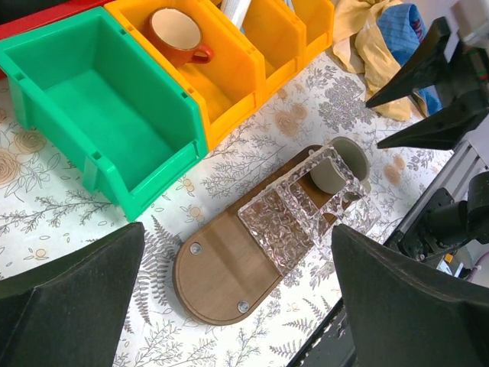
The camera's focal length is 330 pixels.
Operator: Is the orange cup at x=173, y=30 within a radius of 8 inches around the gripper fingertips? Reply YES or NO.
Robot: NO
